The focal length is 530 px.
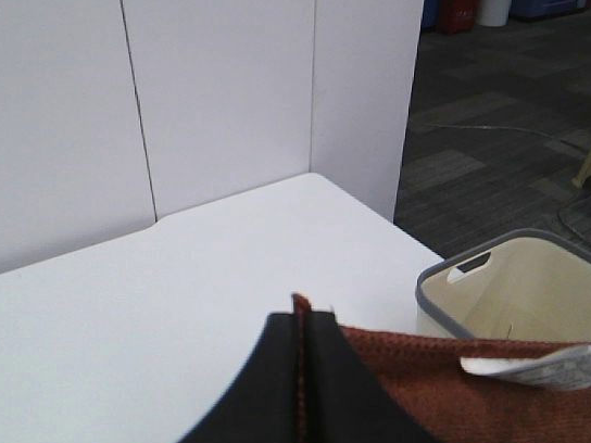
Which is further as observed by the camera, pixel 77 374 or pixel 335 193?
pixel 335 193

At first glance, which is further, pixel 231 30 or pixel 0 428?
pixel 231 30

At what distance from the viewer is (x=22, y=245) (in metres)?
1.001

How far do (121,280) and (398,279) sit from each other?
504mm

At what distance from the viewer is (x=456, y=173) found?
2.888m

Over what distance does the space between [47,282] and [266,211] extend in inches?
17.85

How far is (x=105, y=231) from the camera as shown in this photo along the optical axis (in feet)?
3.565

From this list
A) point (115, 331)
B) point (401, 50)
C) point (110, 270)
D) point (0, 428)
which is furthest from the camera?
point (401, 50)

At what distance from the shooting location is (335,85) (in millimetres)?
1279

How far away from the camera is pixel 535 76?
419.3 cm

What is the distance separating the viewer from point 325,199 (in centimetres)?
122.6

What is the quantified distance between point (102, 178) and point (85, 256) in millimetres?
153

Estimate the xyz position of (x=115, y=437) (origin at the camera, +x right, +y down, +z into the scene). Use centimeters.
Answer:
(-23.6, 28.3, 71.7)

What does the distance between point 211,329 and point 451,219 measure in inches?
72.97

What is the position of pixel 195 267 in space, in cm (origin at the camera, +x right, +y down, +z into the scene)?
(-18.9, 8.7, 101.0)

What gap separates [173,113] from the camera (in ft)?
3.442

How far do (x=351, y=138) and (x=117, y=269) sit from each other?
703mm

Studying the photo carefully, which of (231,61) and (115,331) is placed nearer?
(115,331)

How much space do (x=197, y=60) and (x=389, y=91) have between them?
23.69 inches

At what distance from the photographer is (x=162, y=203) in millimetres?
1134

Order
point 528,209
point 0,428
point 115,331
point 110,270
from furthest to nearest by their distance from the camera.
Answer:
1. point 528,209
2. point 110,270
3. point 115,331
4. point 0,428

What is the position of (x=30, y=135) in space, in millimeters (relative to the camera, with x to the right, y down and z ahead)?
(-449, -147, 917)

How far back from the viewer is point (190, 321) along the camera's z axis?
0.893 metres
